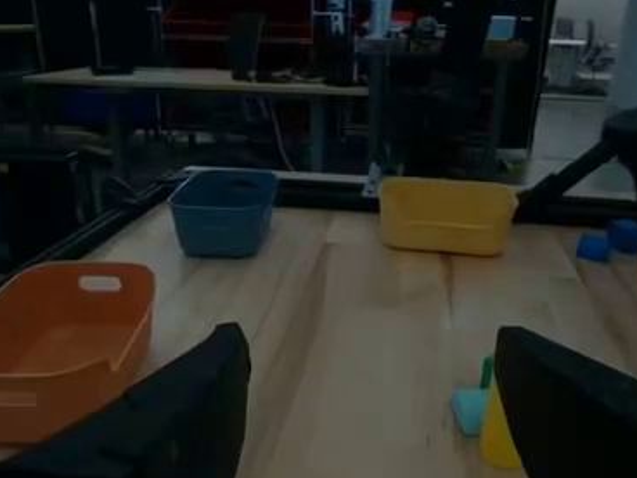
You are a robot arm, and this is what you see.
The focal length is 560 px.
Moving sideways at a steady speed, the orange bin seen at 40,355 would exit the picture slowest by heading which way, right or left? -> Right.
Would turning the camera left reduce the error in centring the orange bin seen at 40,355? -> Yes.
